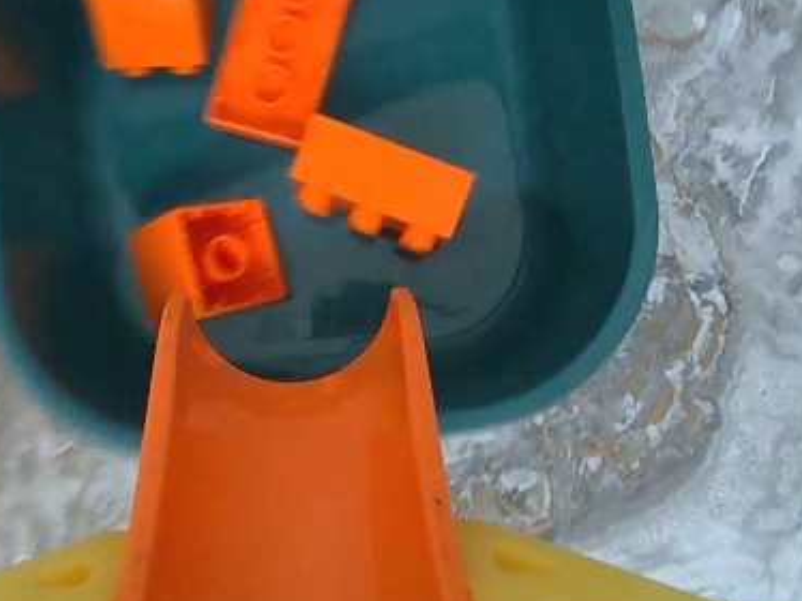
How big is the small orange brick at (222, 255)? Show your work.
Actual span ~ 4.3 cm
Edges: (137, 275), (275, 243)
Span in pixels = sqrt((275 - 137)**2 + (275 - 243)**2) = 142 px
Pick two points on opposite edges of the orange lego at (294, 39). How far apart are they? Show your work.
Actual span ~ 3.3 cm
Edges: (231, 20), (334, 51)
Span in pixels = sqrt((334 - 231)**2 + (51 - 20)**2) = 108 px
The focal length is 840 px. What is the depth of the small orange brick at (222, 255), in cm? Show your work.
Depth = focal length * actual span / span in pixels = 840 * 4.3 / 142 = 25.4 cm
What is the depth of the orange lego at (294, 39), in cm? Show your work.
Depth = focal length * actual span / span in pixels = 840 * 3.3 / 108 = 25.7 cm
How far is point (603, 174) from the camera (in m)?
0.210
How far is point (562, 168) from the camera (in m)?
0.237
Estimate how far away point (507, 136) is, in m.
0.259
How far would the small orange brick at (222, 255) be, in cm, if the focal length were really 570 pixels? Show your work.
Depth = focal length * actual span / span in pixels = 570 * 4.3 / 142 = 17.3 cm
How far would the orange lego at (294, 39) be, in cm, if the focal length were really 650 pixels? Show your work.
Depth = focal length * actual span / span in pixels = 650 * 3.3 / 108 = 19.9 cm
